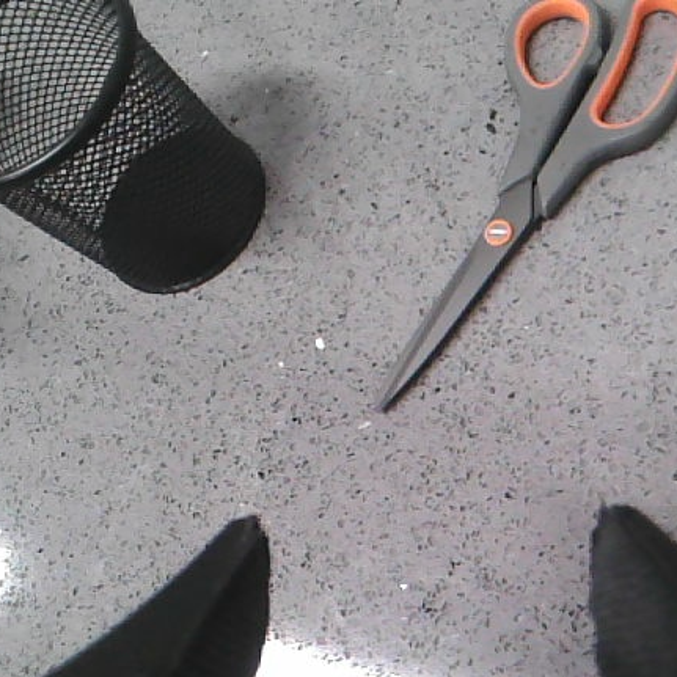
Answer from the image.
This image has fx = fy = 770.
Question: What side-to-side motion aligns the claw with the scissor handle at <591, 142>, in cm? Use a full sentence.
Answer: The left-right offset of the scissor handle at <591, 142> with respect to the end effector is 5.9 centimeters to the right.

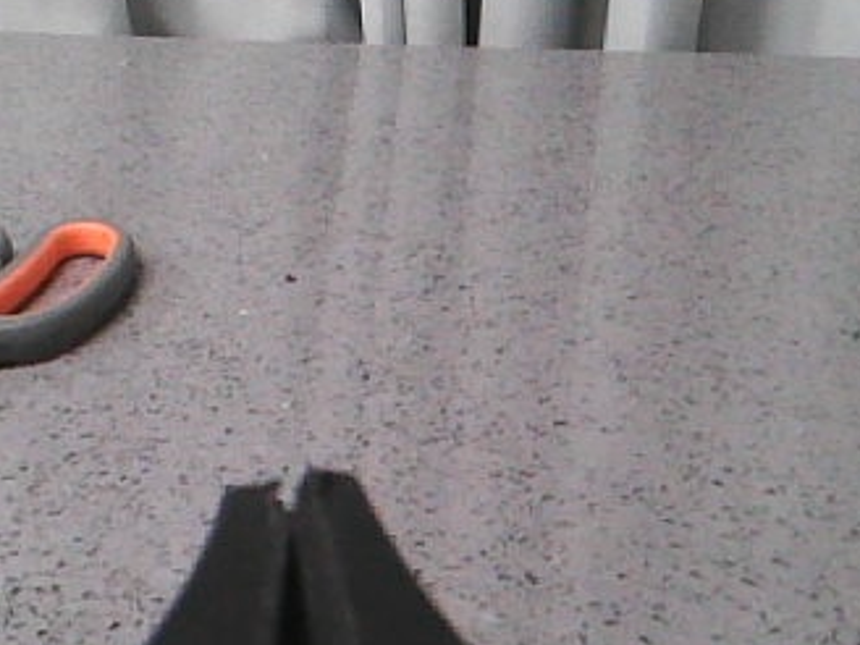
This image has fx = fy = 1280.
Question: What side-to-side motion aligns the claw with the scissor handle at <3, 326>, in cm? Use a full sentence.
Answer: The left-right offset of the scissor handle at <3, 326> with respect to the end effector is 7.3 centimeters to the left.

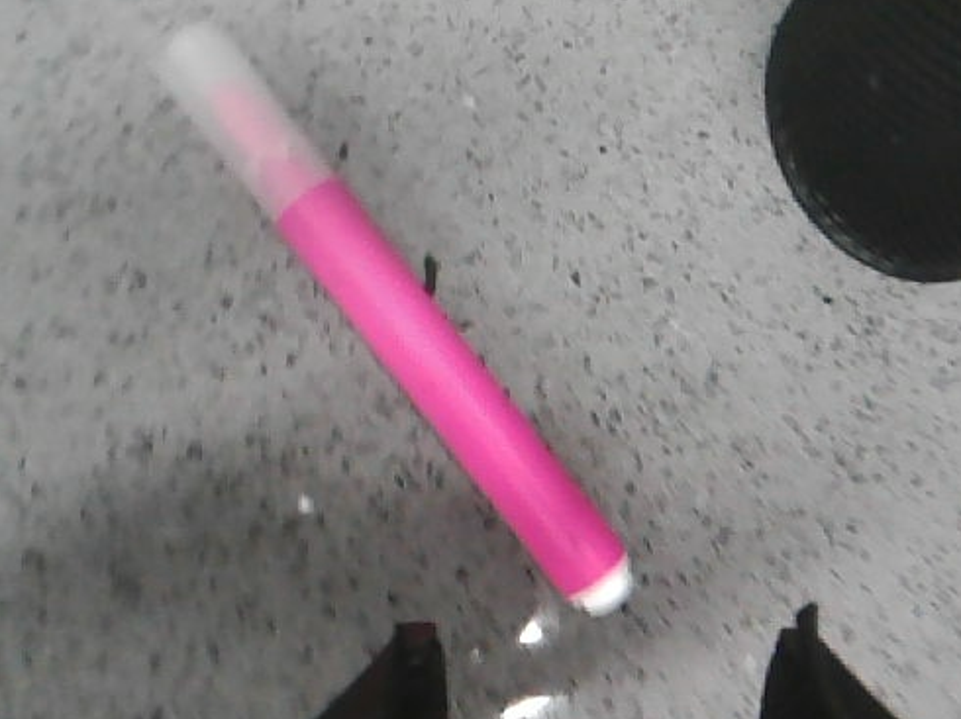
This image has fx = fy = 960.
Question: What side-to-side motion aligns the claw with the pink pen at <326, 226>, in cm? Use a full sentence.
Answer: The left-right offset of the pink pen at <326, 226> with respect to the end effector is 5.3 centimeters to the left.

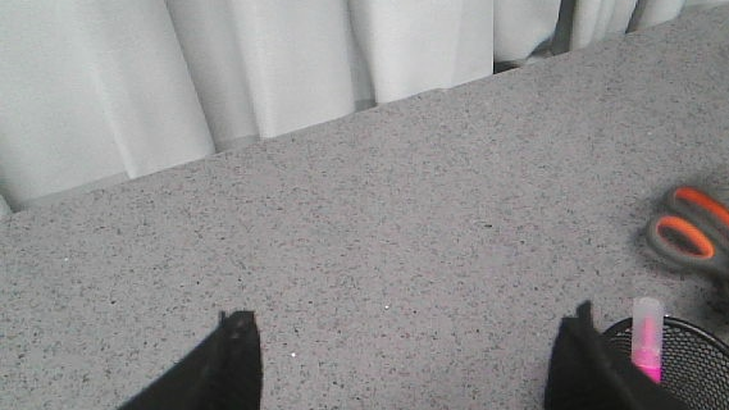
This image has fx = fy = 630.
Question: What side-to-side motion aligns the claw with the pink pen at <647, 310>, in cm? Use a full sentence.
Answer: The left-right offset of the pink pen at <647, 310> with respect to the end effector is 12.8 centimeters to the right.

